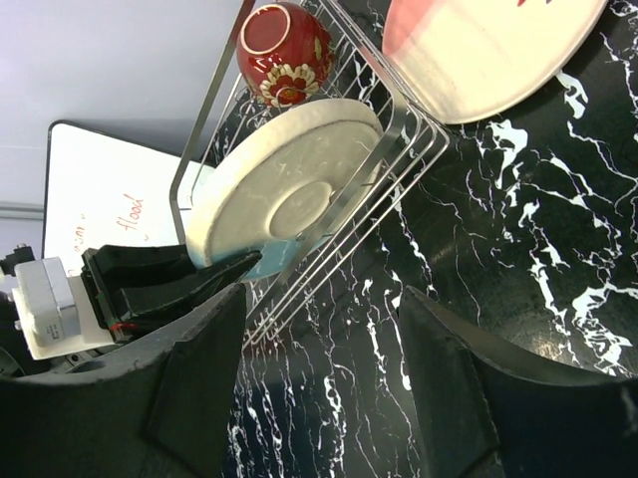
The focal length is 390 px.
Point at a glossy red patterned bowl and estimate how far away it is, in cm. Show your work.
Location: (284, 55)
Edge pixels: (245, 78), (322, 26)
Apparent size = sqrt((322 - 245)**2 + (78 - 26)**2) = 93 px
Real size ~ 10.1 cm
Distance from the camera = focal length * real size / apparent size = 390 * 10.1 / 93 = 42.4 cm
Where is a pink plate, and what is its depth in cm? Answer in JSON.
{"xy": [473, 57], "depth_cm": 34.2}
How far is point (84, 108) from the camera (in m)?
0.64
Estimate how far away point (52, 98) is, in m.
0.60
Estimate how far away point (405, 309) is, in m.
0.13
